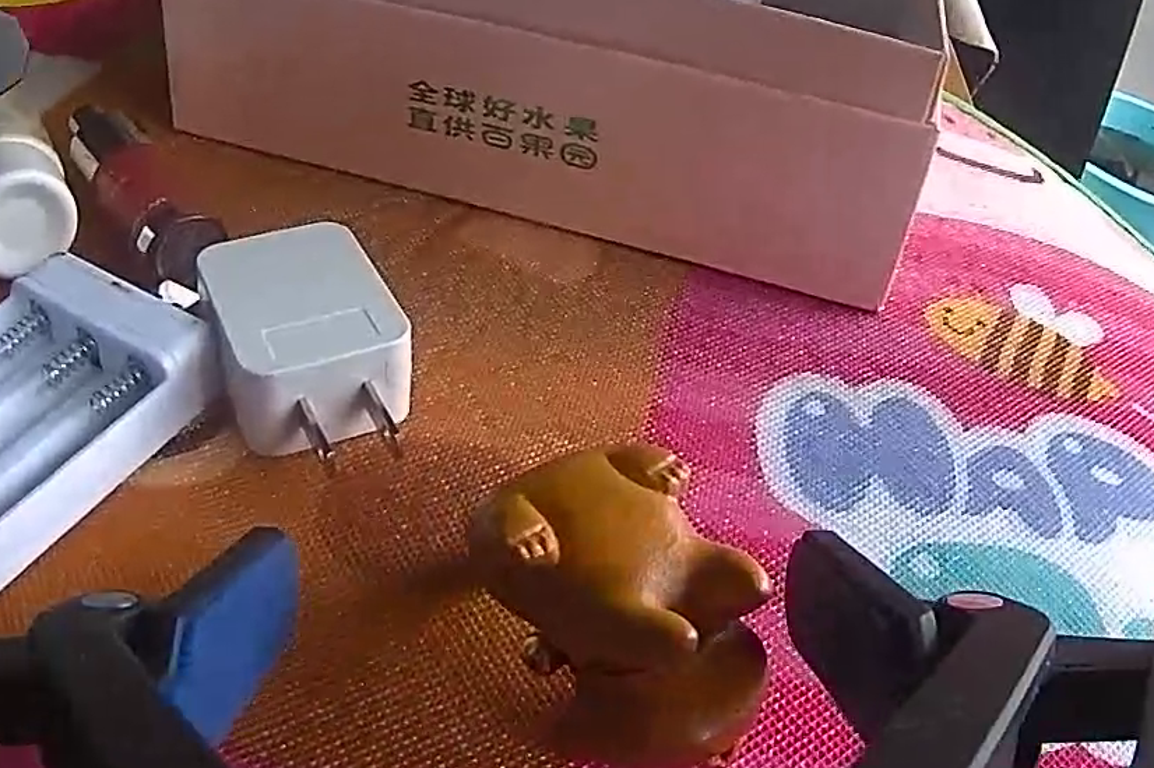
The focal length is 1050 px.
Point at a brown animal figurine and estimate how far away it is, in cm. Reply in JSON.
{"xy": [637, 609], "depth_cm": 13.2}
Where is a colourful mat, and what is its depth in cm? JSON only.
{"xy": [1084, 476], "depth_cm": 20.3}
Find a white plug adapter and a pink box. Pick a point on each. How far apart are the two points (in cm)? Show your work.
White plug adapter: at (309, 351), depth ≈ 18.5 cm
Pink box: at (526, 99), depth ≈ 24.2 cm
Offset in the image plane ≈ 6.8 cm
Depth offset = 24.2 - 18.5 = 5.7 cm
Distance = √(offset in the image plane² + depth offset²) = √(6.8² + 5.7²) = 8.9 cm
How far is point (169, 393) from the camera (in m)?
0.18
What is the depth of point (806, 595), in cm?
13.2
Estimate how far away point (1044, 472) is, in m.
0.20
